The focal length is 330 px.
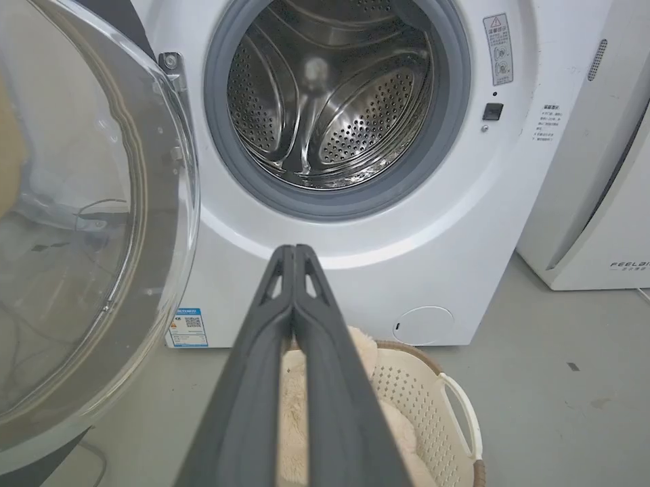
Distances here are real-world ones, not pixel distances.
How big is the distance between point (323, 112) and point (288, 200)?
0.378m

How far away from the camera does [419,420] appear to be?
49.9cm

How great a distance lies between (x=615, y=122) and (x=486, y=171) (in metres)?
0.408

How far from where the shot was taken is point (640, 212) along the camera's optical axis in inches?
28.42

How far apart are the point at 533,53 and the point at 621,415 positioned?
0.652 meters

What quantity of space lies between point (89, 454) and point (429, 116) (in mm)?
737

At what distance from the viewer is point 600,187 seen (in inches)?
28.59

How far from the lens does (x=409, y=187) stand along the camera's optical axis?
1.623ft

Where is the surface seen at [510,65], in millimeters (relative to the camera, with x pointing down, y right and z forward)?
(-220, 228, 408)

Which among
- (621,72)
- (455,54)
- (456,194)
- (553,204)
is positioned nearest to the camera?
(455,54)

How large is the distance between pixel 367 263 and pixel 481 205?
0.191 m

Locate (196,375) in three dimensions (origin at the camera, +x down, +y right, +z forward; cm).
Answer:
(25.8, -25.1, 62.6)

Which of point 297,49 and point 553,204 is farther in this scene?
point 553,204

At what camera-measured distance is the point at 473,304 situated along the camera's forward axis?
62.0 centimetres

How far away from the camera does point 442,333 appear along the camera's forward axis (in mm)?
661

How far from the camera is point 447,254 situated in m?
0.549

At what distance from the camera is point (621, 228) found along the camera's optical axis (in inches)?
29.52

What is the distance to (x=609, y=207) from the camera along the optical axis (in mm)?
714

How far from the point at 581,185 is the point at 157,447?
3.265ft

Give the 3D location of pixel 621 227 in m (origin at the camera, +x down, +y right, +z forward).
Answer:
(-0.035, 0.655, 0.747)

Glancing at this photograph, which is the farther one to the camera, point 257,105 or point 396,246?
point 257,105

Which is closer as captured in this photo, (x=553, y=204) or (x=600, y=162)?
(x=600, y=162)

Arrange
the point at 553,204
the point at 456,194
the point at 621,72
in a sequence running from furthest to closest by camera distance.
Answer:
1. the point at 553,204
2. the point at 621,72
3. the point at 456,194
